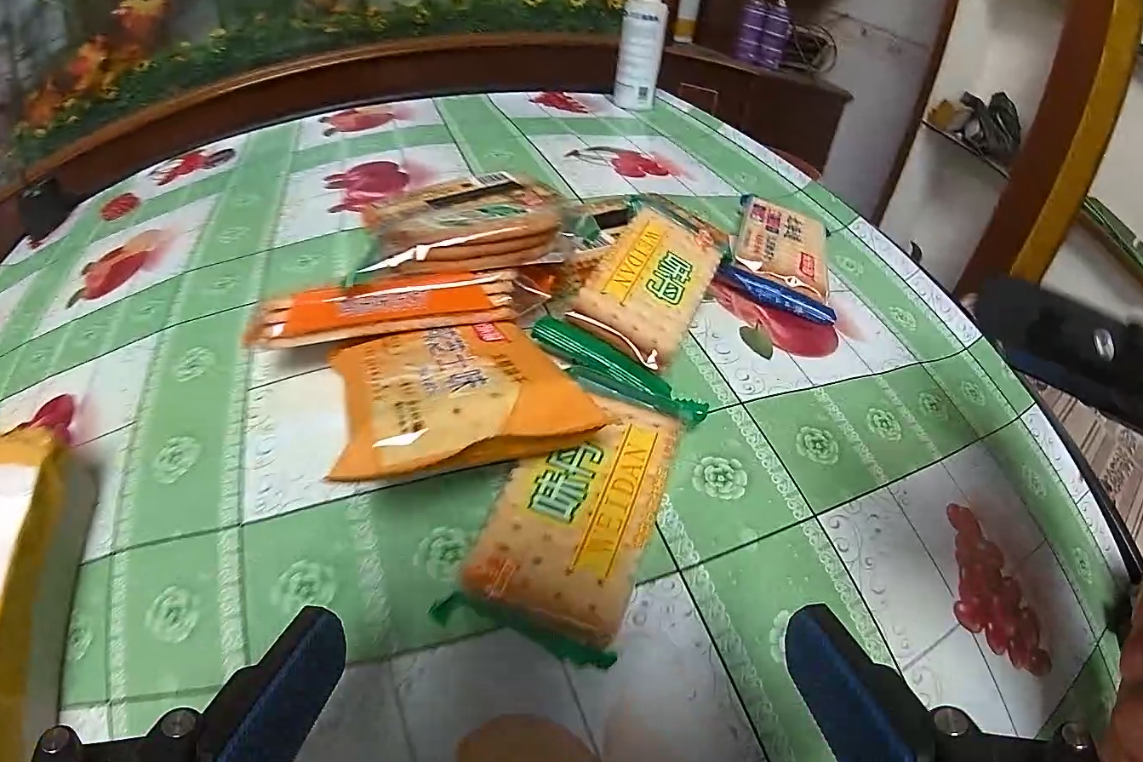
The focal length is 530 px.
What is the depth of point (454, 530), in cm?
16.6
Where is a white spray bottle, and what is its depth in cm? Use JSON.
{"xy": [643, 11], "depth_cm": 38.8}
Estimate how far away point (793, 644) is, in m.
0.104
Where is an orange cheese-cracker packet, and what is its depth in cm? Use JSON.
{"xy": [464, 395], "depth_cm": 14.7}
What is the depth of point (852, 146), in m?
1.229
